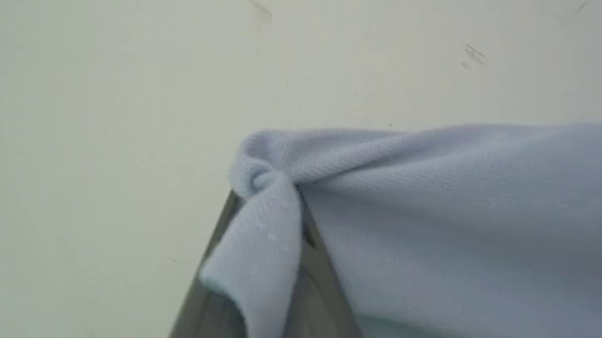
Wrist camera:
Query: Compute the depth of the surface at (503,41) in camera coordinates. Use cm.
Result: 23.4 centimeters.
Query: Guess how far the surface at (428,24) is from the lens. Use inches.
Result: 8.9 inches.
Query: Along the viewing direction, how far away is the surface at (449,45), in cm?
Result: 23.0 centimeters.
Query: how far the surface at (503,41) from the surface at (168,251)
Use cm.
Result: 24.9 centimeters.
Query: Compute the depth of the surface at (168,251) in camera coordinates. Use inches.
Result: 11.1 inches.
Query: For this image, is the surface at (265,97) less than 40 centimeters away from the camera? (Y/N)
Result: Y.
